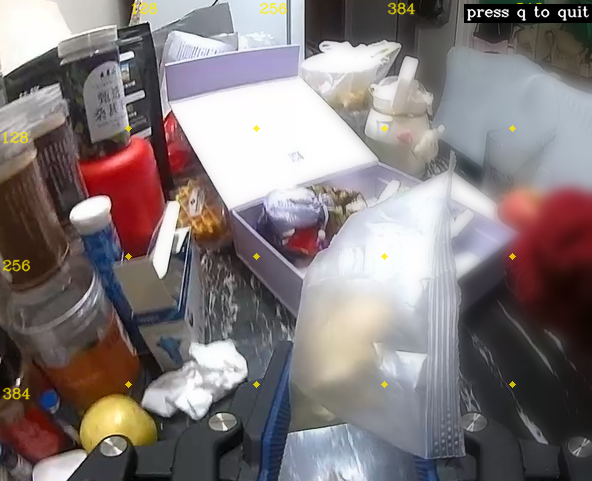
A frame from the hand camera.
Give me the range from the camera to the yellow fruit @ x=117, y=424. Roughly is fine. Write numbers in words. twenty centimetres
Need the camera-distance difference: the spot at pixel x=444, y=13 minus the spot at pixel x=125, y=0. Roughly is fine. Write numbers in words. eighty-seven centimetres
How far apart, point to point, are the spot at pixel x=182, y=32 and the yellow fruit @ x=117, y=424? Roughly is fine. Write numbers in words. sixty-four centimetres
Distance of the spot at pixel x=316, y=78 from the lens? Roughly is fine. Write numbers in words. fifty-seven centimetres
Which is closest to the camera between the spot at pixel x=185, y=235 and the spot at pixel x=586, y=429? the spot at pixel x=586, y=429
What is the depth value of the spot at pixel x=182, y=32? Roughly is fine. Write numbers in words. fifty-eight centimetres
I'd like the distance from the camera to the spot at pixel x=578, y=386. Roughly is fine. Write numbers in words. twenty-four centimetres
